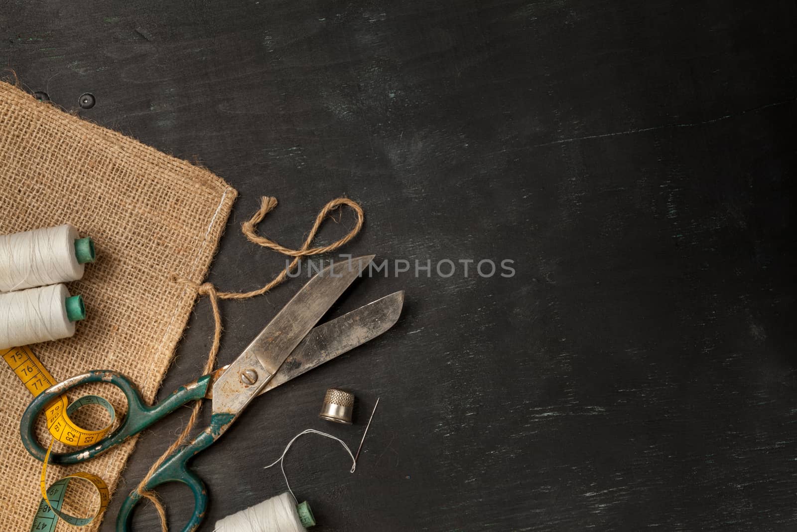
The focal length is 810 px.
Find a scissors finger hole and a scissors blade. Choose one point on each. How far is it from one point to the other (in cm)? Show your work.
Scissors finger hole: at (81, 416), depth ~ 52.0 cm
Scissors blade: at (282, 335), depth ~ 51.5 cm
Gap in the image plane ~ 14.1 cm
Depth gap = 52.0 - 51.5 = 0.5 cm
Distance = sqrt(gap in the image plane**2 + depth gap**2) = sqrt(14.1**2 + 0.5**2) = 14.1 cm
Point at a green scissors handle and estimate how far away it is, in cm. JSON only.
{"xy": [125, 428], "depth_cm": 51.3}
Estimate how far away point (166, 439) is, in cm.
53.0
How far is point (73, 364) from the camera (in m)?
0.526
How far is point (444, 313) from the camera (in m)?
0.551
